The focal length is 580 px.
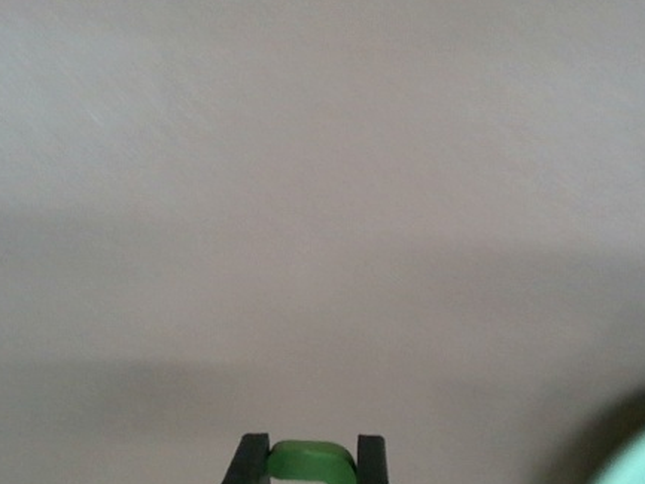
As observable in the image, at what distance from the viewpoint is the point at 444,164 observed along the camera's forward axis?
0.845 ft

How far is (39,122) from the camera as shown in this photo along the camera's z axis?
10.27 inches

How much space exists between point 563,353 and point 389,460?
97 millimetres

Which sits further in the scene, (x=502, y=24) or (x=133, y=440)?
(x=133, y=440)

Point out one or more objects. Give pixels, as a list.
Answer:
- small green letter [309, 483]

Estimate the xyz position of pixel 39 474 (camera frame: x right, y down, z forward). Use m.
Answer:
(-0.137, 0.113, 0.278)

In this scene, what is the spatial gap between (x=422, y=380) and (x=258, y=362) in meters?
0.08

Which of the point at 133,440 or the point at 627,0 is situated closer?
the point at 627,0

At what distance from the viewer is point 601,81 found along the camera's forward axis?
252 millimetres

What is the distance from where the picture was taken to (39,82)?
259 millimetres

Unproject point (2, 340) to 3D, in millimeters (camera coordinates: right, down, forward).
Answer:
(-149, 46, 272)

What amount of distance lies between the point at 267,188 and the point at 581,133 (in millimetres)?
142

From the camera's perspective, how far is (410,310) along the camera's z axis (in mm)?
264

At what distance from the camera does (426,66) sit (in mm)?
254

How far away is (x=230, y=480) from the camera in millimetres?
132

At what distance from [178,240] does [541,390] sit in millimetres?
184

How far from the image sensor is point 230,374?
27.0 centimetres
